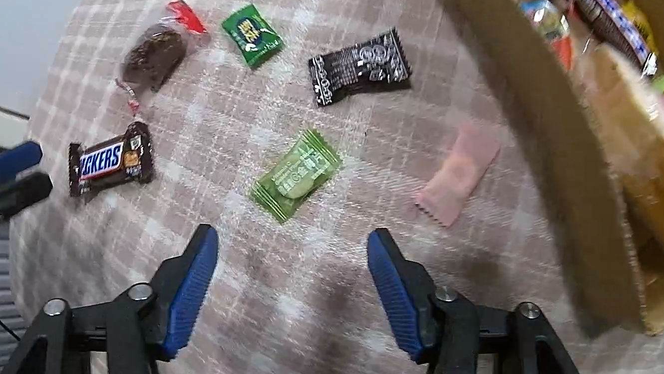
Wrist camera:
[INFO] the light green candy near (296, 177) measured length: 5 cm
[INFO] sensor-to-cardboard box near (512, 38) distance: 9 cm
[INFO] lens-to-black packet near (360, 67) distance: 14 cm
[INFO] point-to-point distance the pink wrapper near (460, 173)–the dark green packet near (253, 36): 13 cm
[INFO] viewer distance to the light green candy near (296, 177): 15 cm
[INFO] depth at the pink wrapper near (460, 173): 13 cm
[INFO] lens-to-dark green packet near (253, 36) distance: 17 cm
